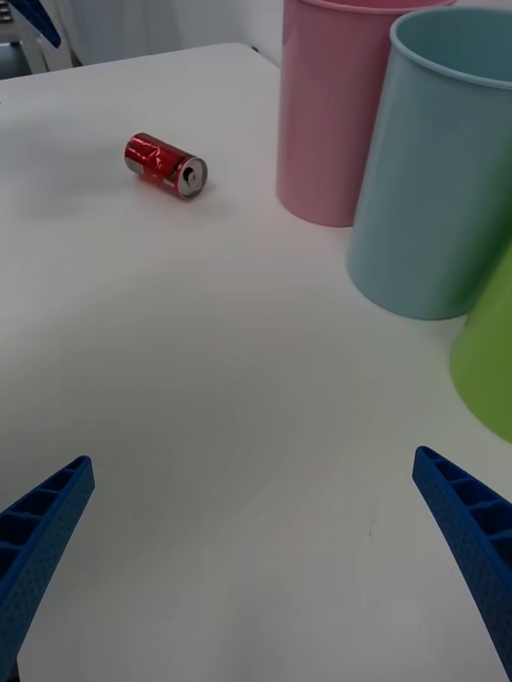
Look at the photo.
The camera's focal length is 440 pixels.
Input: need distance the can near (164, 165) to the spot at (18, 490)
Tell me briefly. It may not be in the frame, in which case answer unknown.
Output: Roughly 38.3 cm.
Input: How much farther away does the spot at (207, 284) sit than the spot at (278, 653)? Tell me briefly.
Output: 19.4 cm more distance.
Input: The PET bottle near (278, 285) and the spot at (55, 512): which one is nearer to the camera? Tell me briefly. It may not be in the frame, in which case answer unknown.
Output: unknown
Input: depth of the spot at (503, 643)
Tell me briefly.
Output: Somewhere near 9.8 cm.
